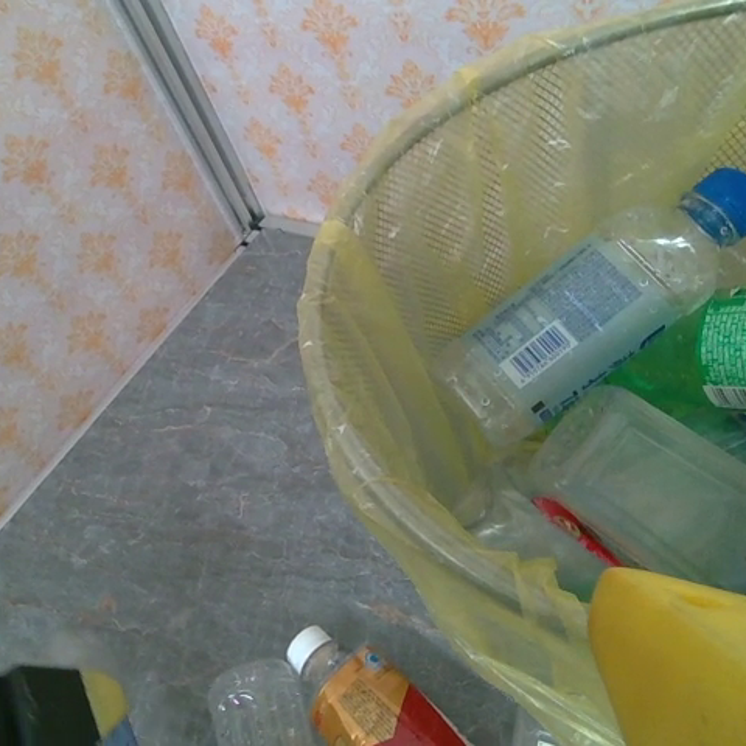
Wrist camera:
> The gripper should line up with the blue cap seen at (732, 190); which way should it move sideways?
Right.
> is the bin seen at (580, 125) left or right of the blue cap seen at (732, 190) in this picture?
Left.
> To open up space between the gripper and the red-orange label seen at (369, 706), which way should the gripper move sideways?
Left.
